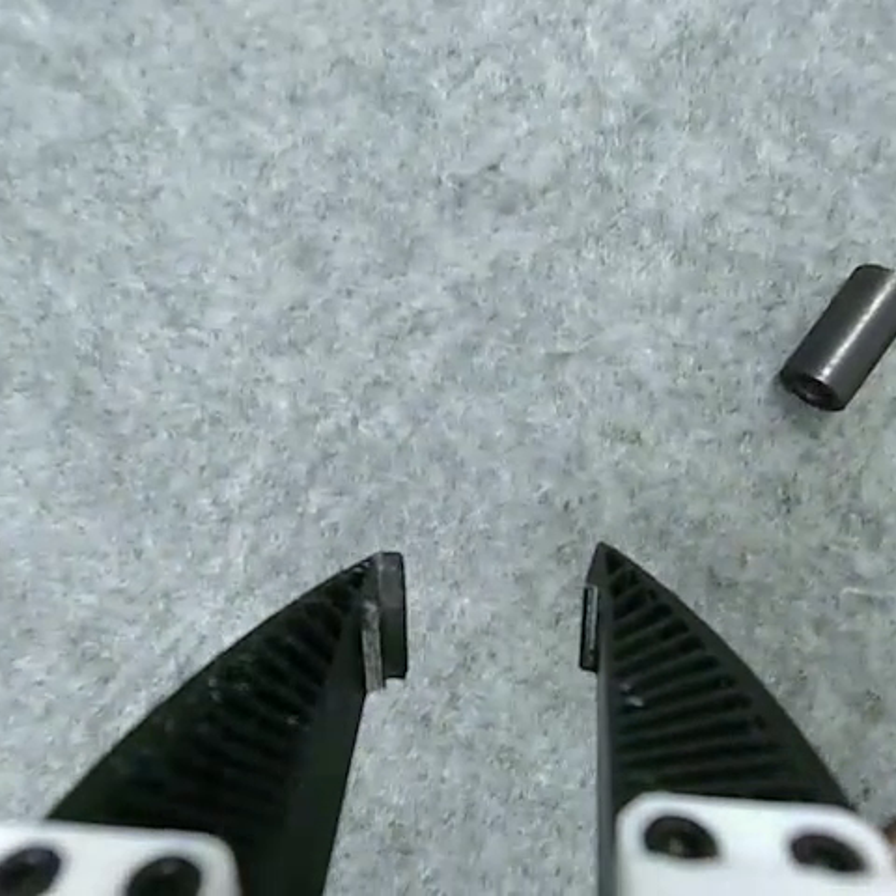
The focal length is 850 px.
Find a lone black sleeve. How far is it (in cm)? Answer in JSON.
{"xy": [848, 335], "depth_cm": 18.8}
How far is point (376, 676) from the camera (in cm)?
12.1
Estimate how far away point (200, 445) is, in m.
0.182
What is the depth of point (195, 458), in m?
0.182
